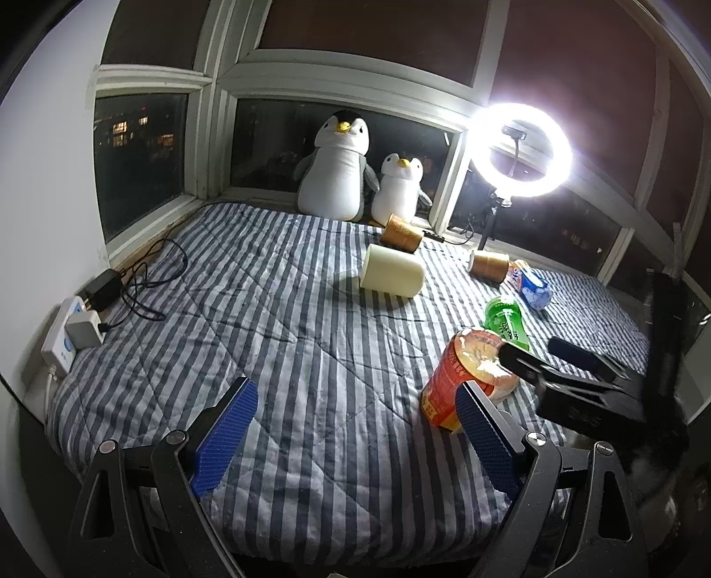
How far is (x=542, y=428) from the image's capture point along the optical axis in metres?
0.288

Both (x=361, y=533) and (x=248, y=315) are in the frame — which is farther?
(x=248, y=315)

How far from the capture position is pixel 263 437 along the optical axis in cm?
23.3

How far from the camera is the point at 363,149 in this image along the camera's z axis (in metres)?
0.601

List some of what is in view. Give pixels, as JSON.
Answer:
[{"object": "power strip", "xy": [66, 335]}]

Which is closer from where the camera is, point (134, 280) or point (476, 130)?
point (134, 280)

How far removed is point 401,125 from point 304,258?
493 mm

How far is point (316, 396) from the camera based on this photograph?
28.2 centimetres

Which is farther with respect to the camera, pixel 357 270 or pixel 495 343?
pixel 357 270

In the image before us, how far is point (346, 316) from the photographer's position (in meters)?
0.398

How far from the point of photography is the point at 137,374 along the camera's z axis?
0.238m

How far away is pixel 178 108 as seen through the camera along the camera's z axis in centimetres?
46.7

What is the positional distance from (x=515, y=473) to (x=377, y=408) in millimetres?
236

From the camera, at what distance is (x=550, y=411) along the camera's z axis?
120 mm

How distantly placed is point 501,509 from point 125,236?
2.574ft

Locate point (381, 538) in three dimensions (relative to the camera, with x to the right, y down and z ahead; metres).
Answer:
(0.022, 0.209, 0.176)

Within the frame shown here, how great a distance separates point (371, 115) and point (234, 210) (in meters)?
0.448

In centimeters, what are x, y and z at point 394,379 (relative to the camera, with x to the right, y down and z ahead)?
(4.6, 9.3, 32.4)
